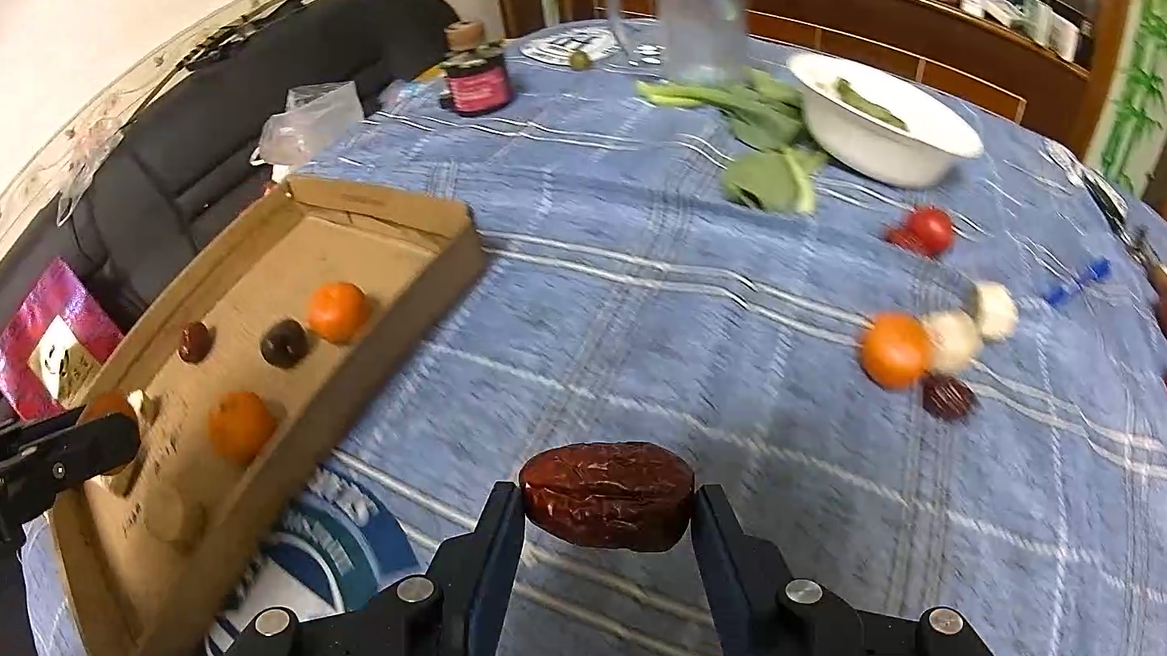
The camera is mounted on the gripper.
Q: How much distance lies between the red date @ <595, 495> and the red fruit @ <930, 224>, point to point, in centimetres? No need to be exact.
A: 26cm
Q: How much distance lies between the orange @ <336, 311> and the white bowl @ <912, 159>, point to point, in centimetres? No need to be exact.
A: 35cm
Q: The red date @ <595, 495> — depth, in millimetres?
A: 114mm
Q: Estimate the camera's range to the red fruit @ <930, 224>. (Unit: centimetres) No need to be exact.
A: 24cm
